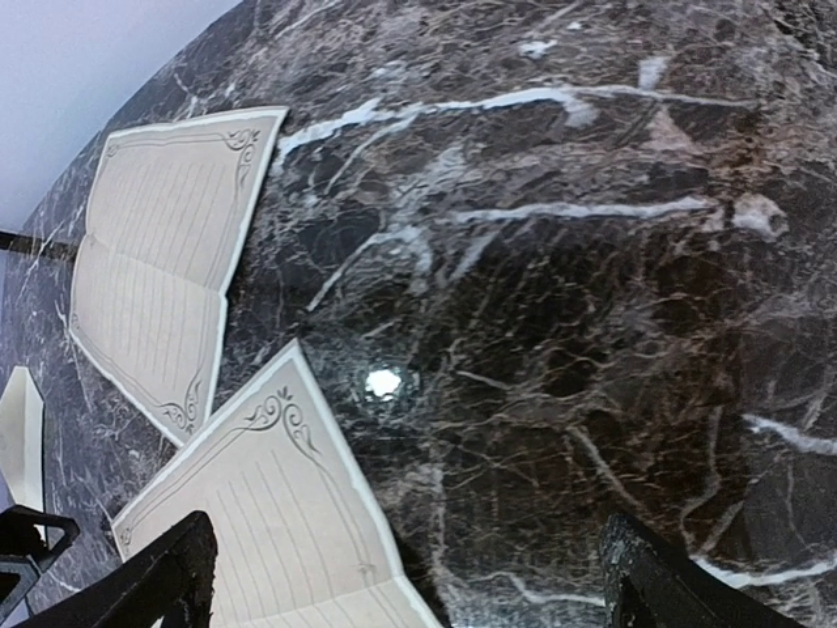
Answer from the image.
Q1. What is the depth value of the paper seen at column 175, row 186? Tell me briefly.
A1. 9.4 inches or so.

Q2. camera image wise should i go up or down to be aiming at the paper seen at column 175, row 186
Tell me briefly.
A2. Nudge it up.

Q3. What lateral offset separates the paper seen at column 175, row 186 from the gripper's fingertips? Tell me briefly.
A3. Maybe 5.5 inches left.

